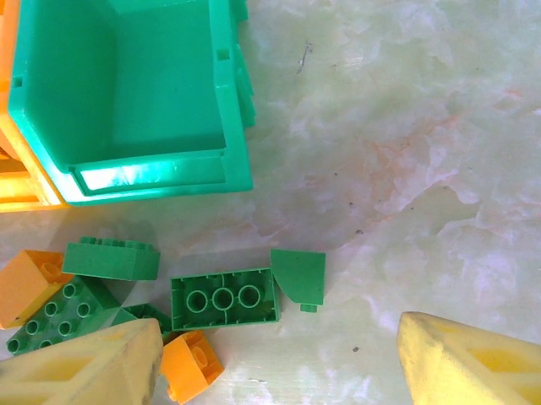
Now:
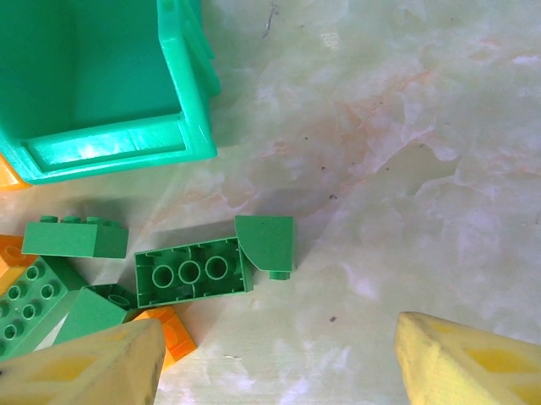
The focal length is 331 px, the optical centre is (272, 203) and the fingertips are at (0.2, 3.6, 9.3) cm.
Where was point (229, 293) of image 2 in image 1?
[260, 321]
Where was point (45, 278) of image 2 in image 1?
[81, 296]
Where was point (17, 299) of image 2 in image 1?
[54, 316]
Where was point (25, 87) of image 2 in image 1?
[73, 113]
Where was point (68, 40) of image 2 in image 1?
[109, 65]
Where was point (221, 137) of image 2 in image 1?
[254, 168]
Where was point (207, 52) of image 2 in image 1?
[250, 90]
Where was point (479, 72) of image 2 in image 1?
[501, 120]
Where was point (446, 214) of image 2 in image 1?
[467, 255]
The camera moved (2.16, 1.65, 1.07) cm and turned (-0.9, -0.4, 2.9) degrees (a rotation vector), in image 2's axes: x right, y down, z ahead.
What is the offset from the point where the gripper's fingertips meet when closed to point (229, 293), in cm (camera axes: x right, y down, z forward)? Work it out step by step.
Match in image 1: (260, 321)
Lens distortion: small
Without the rotation = (260, 321) rotated by (0.9, 0.4, -2.9) degrees = (268, 316)
Shift in x = 268 - 229 = 39 px
Pixels from centre = 268 - 272 = -4 px
Depth = (focal length * move right - pixels from centre * move ahead) / shift = (331 * 2.16 - (-4) * 1.07) / 39 = (714.96 - (-4.28)) / 39 = 719.24 / 39 = 18.4 cm
Right of the camera = (x - centre x) * depth / focal length = (229 - 272) * 18.4 / 331 = -2.4 cm
Down from the camera = (y - centre y) * depth / focal length = (293 - 203) * 18.4 / 331 = 5.0 cm
From the fingertips = (right, down, depth) - fingertips = (-2.4, 5.0, 18.4) - (0.2, 3.6, 9.3) = (-2.6, 1.4, 9.1) cm
If I closed now, would that point be between the fingertips? no
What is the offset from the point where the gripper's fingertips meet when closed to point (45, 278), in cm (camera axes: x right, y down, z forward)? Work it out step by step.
Match in image 1: (81, 296)
Lens distortion: small
Without the rotation = (81, 296) rotated by (0.9, 0.4, -2.9) degrees = (90, 299)
Shift in x = 90 - 45 = 45 px
Pixels from centre = 90 - 272 = -182 px
Depth = (focal length * move right - pixels from centre * move ahead) / shift = (331 * 2.16 - (-182) * 1.07) / 45 = (714.96 - (-194.74)) / 45 = 909.7 / 45 = 20.2 cm
Right of the camera ≈ -14.1 cm
Down from the camera ≈ 4.7 cm
From the fingertips = (right, down, depth) - fingertips = (-14.1, 4.7, 20.2) - (0.2, 3.6, 9.3) = (-14.3, 1.1, 10.9) cm
If I closed now, would that point be between the fingertips? no
